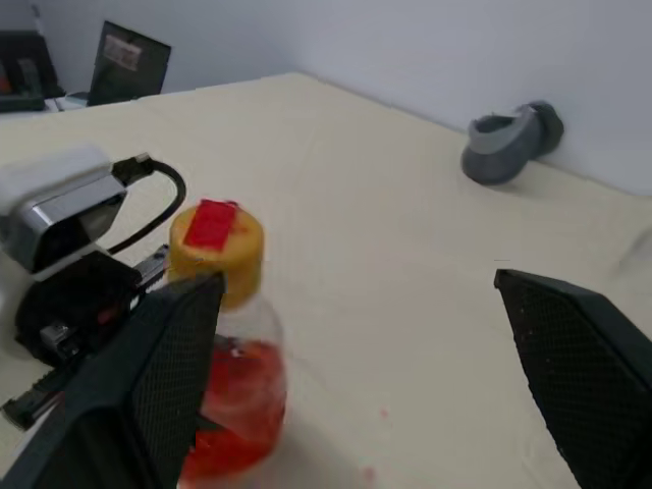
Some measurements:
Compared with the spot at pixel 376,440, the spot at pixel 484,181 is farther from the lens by 28.4 centimeters.
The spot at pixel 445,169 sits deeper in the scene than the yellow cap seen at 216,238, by 46.6 centimeters.
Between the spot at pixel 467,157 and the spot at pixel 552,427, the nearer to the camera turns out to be the spot at pixel 552,427.
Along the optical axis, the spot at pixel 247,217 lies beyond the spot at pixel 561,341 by 4.7 centimeters.
